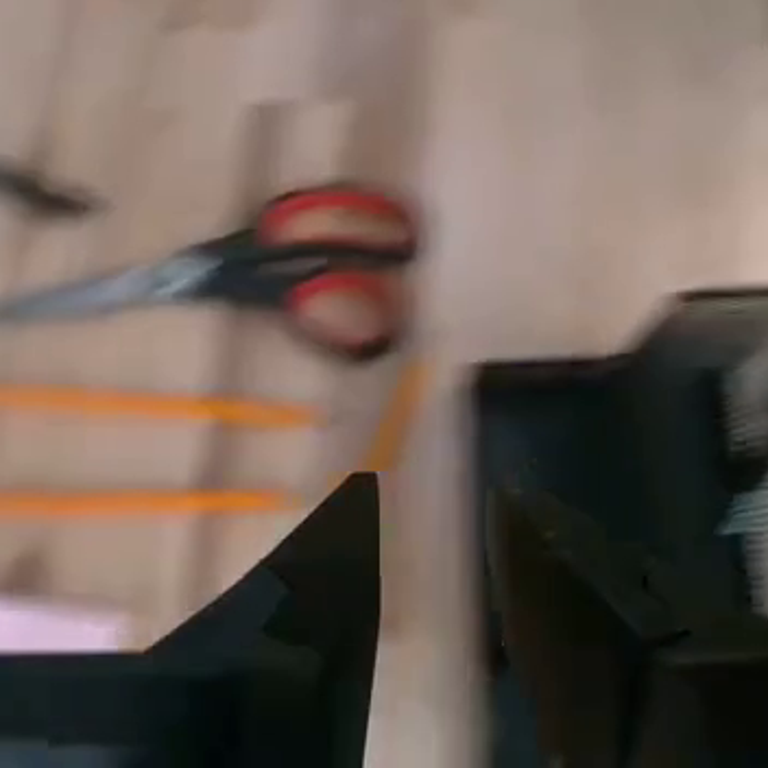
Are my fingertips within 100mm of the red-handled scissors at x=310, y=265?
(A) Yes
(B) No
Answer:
B
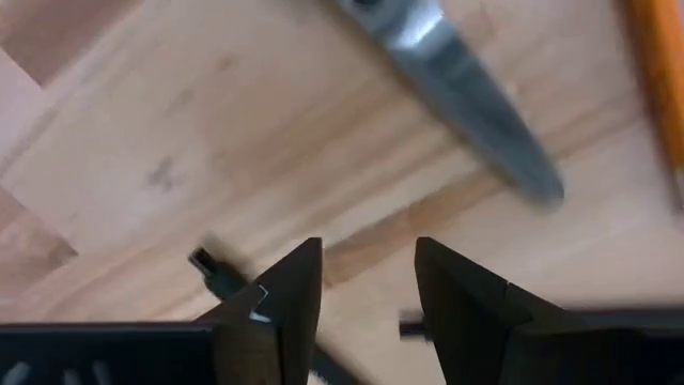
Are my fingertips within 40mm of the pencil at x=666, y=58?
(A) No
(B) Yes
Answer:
A
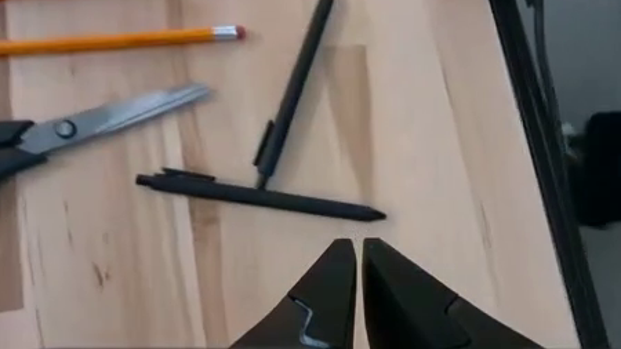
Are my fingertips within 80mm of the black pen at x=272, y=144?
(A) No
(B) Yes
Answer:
A
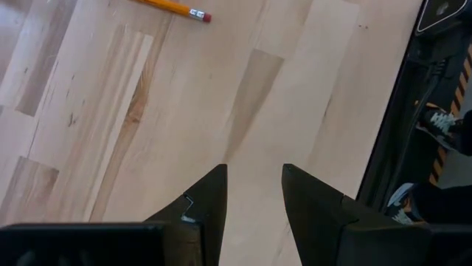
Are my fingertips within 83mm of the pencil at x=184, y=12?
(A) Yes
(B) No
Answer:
B
